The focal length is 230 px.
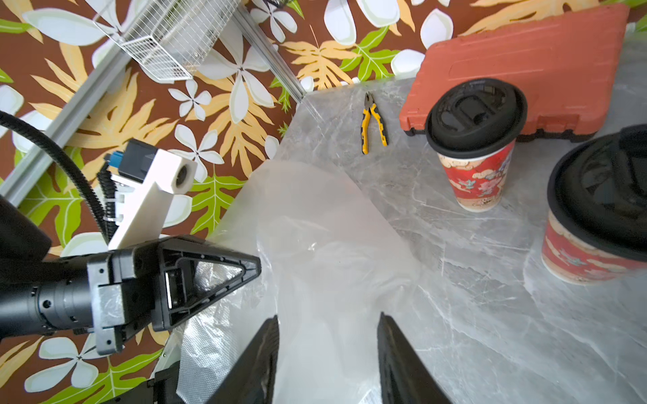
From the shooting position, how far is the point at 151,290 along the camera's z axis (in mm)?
178

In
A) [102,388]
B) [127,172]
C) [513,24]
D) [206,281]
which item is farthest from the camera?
[102,388]

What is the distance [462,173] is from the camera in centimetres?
26.6

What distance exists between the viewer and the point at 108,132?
0.481m

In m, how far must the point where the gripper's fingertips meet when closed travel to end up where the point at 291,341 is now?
0.383

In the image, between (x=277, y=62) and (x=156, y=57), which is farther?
(x=277, y=62)

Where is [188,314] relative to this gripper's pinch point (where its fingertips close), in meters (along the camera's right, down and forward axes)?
(-0.111, 0.037, 0.093)

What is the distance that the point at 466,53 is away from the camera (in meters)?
0.415

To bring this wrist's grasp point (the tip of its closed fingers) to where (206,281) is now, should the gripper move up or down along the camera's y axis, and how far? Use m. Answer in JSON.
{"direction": "down", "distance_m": 0.019}

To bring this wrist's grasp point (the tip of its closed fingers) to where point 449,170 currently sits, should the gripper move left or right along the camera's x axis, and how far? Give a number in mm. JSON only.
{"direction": "right", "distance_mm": 155}

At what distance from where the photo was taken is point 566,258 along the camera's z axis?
21.5 cm

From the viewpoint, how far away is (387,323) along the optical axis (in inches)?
3.41

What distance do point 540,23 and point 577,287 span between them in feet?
1.228

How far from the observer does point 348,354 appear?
365mm

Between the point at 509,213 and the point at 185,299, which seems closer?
the point at 185,299

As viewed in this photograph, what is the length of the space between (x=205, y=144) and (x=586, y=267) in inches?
29.01

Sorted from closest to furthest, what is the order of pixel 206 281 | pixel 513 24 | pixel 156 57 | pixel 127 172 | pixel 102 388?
pixel 127 172
pixel 206 281
pixel 513 24
pixel 156 57
pixel 102 388

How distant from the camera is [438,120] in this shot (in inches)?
9.60

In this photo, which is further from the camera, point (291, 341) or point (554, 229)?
point (291, 341)

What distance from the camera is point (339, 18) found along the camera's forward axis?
1.762 ft

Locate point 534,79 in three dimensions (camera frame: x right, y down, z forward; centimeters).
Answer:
(30.9, -16.6, 32.9)

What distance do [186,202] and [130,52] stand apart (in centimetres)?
32.8

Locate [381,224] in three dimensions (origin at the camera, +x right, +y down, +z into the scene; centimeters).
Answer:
(11.3, 4.0, 43.1)

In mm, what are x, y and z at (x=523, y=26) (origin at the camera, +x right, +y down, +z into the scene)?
(332, -269, 373)

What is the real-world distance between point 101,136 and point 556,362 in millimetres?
808

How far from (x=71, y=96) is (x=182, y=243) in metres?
0.482

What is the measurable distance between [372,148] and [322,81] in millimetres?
360
